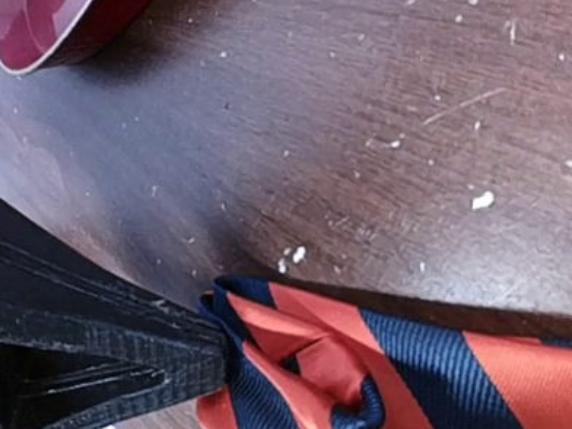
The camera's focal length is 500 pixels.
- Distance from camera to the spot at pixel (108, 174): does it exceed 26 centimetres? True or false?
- False
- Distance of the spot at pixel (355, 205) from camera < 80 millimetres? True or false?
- False
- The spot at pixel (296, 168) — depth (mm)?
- 126 millimetres
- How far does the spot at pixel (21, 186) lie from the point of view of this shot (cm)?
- 28.7 centimetres
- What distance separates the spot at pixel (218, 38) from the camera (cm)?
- 14.7 centimetres
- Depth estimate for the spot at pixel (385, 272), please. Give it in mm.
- 109 millimetres
